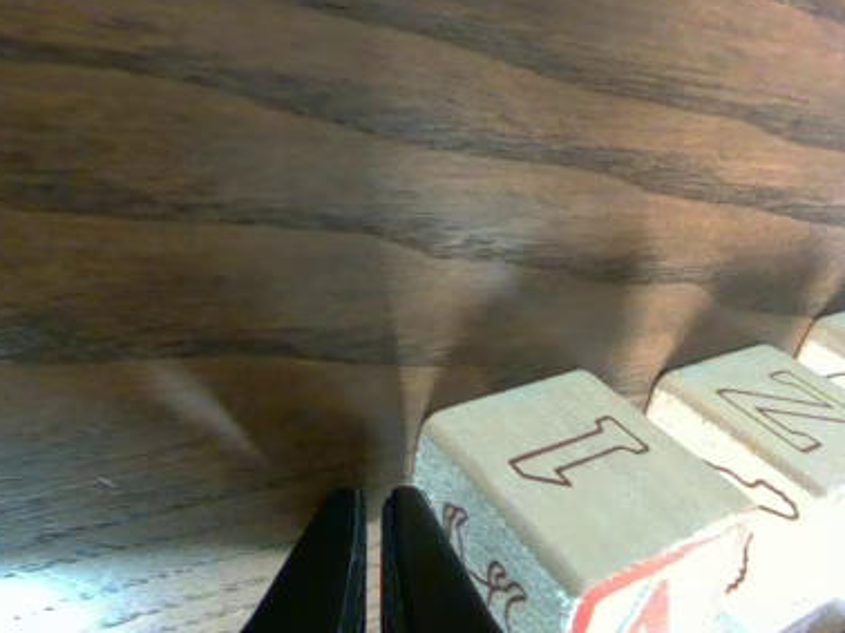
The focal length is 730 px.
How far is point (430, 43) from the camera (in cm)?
7.3
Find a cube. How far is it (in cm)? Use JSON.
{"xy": [593, 520], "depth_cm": 7.8}
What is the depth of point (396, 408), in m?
0.094
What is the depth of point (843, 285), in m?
0.141
